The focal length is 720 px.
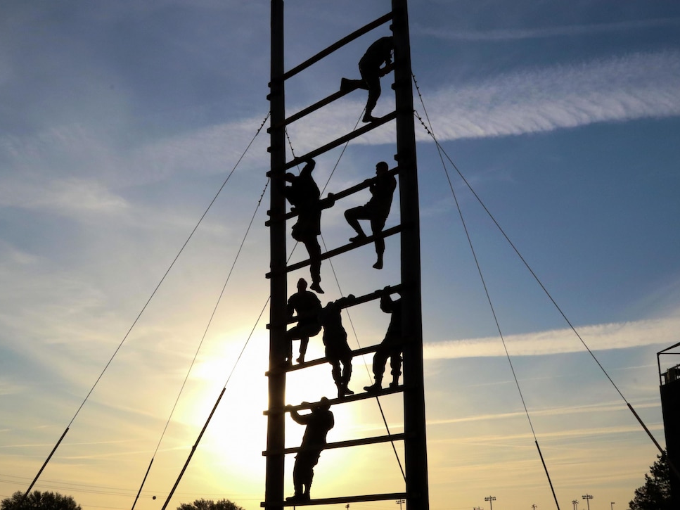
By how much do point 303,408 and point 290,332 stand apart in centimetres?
111

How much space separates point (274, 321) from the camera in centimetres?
1052

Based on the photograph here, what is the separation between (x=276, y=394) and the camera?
10247 millimetres

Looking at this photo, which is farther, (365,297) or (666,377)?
(666,377)

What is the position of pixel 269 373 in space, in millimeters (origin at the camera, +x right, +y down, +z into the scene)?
(-1015, 1715, 10357)

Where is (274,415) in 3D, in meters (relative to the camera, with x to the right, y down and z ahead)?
(-0.92, 2.27, 10.15)

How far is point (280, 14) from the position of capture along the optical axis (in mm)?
12029

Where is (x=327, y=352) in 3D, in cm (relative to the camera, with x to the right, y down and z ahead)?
(-17, 130, 962)

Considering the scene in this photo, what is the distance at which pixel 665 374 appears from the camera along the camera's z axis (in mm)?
25641

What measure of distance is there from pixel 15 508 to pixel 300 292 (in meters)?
5.67

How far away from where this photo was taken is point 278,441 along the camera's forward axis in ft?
33.2

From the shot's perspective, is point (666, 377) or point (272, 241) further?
point (666, 377)

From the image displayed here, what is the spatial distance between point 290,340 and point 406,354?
2376mm

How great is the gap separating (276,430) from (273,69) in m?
5.73

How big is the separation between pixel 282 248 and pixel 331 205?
3.75 ft

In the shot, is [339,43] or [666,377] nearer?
[339,43]

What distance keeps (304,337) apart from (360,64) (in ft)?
12.9

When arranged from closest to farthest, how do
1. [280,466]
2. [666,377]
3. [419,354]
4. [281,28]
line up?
[419,354]
[280,466]
[281,28]
[666,377]

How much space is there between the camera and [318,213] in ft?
34.7

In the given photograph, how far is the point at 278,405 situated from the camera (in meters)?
10.2

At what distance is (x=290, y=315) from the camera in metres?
10.5

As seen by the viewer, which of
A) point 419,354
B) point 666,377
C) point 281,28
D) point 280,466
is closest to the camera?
point 419,354

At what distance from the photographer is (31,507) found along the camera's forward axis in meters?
76.8
